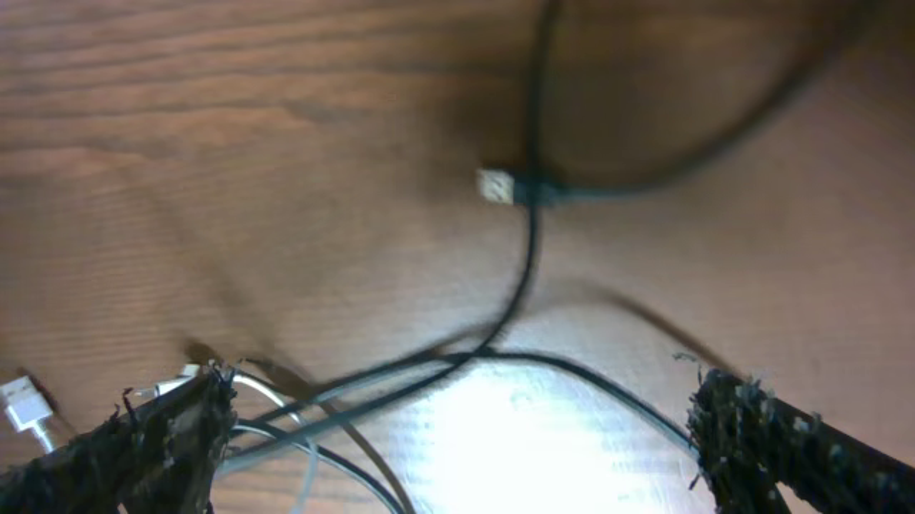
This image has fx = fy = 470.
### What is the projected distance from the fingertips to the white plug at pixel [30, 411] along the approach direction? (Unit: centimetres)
11.6 cm

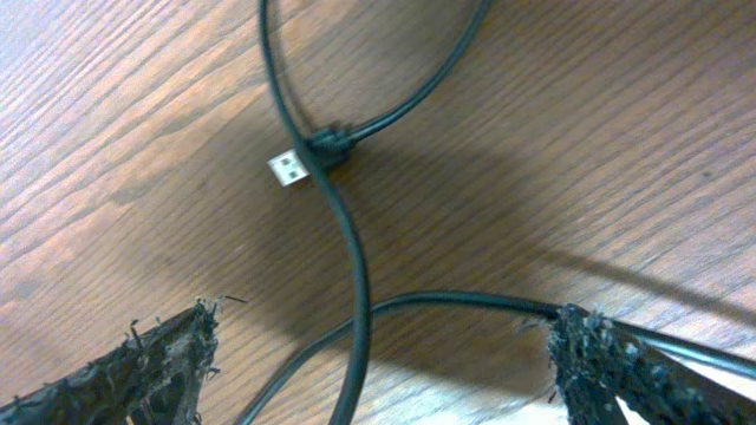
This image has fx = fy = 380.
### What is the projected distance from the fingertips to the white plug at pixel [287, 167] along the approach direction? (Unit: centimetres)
7.9 cm

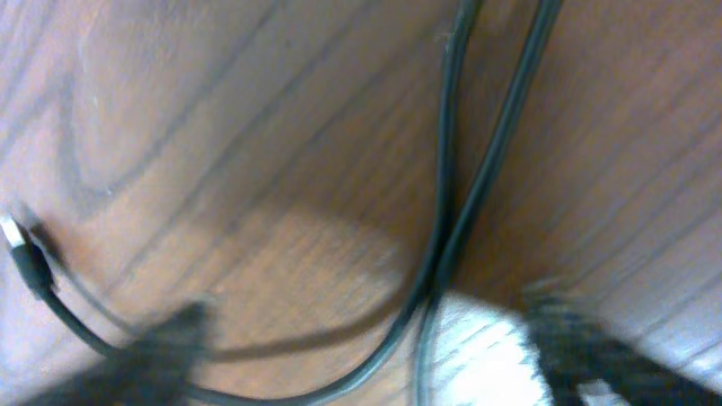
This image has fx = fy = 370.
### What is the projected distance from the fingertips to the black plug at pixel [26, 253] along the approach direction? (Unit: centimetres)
5.8 cm

